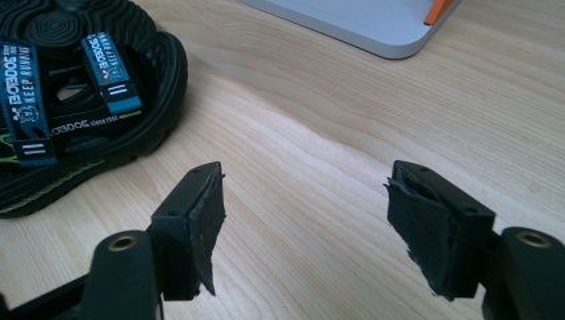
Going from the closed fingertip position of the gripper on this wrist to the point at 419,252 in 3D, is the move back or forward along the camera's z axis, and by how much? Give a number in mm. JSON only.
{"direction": "back", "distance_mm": 28}

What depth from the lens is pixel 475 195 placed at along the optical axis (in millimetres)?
165

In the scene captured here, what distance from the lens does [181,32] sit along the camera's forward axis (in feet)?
0.93

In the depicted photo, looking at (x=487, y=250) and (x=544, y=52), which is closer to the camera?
(x=487, y=250)

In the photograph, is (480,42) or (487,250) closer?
(487,250)

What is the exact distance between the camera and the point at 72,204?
8.33 inches

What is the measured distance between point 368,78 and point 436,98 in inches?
1.93

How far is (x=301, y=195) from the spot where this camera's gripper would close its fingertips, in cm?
7.3

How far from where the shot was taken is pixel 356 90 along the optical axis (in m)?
0.21

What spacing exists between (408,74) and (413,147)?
0.202 ft

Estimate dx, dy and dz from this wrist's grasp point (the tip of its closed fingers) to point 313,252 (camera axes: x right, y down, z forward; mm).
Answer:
(9, 47, 54)

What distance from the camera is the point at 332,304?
153mm

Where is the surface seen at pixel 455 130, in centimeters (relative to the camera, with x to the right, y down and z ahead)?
(11.1, -1.9, 18.6)

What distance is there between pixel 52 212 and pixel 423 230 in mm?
247

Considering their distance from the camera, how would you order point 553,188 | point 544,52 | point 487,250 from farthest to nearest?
point 544,52
point 553,188
point 487,250

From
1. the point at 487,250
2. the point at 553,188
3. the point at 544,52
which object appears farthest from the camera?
the point at 544,52

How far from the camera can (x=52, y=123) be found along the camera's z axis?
0.17m

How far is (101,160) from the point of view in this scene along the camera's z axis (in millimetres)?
206

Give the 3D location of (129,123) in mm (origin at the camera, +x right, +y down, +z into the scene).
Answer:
(-104, -25, 197)

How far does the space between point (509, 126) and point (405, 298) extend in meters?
0.13

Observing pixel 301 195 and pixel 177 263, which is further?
pixel 301 195

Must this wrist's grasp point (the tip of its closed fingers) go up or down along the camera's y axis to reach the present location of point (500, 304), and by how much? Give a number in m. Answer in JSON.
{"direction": "down", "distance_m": 0.025}

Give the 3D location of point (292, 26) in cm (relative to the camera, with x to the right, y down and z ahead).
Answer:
(0.9, -12.0, 25.9)

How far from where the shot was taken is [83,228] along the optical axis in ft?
0.66

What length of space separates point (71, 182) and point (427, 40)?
28.3 centimetres

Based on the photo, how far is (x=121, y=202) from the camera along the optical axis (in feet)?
0.67

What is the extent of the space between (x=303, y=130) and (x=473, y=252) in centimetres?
14.8
